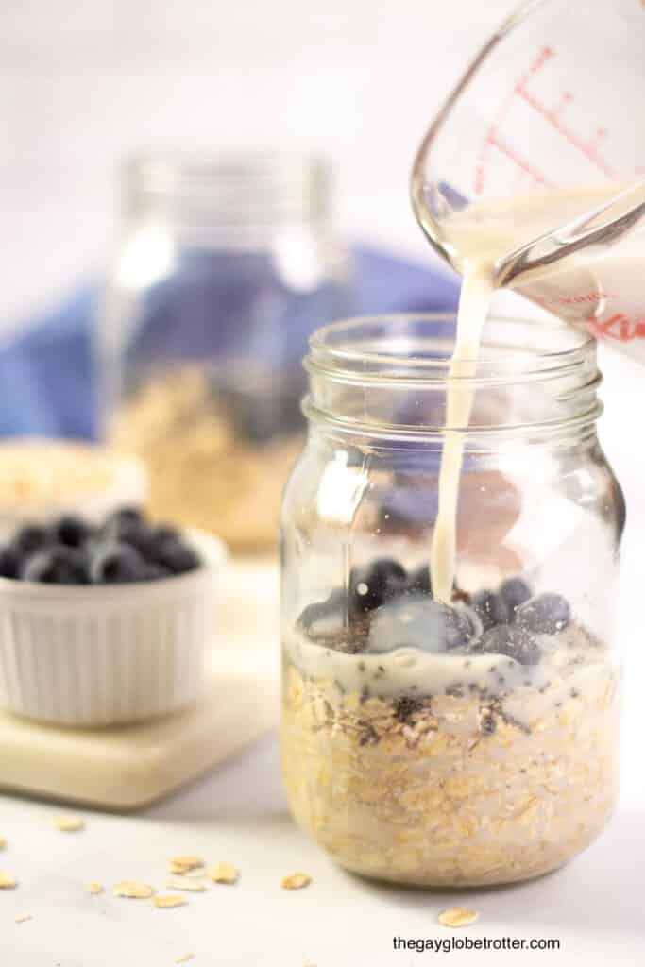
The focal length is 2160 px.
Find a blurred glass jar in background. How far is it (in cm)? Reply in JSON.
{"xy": [216, 330], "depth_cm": 74.6}
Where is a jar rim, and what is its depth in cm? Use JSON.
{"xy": [430, 364], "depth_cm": 48.0}
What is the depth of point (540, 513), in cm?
48.7
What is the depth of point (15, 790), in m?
0.555
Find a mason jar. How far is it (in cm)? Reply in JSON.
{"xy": [471, 665], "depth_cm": 47.5}
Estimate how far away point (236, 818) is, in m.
0.537
